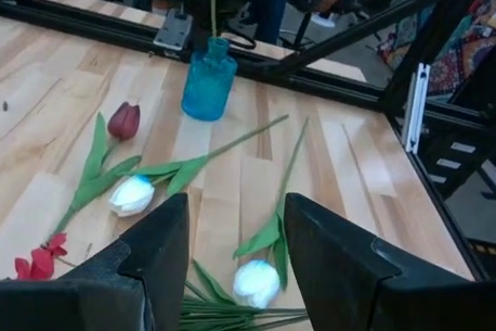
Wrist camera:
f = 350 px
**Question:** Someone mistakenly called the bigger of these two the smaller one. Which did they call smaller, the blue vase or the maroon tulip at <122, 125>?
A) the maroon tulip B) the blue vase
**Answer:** B

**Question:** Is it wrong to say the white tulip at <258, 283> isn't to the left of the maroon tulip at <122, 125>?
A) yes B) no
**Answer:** B

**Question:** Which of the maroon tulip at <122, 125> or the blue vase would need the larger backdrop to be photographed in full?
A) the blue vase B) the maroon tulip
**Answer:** A

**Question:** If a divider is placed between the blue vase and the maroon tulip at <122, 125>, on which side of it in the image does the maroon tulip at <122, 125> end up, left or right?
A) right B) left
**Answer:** B

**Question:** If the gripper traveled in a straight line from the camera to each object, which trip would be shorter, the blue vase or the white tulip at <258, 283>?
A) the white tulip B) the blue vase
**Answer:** A

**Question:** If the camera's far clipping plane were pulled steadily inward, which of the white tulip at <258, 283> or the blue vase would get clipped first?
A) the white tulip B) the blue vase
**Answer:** B

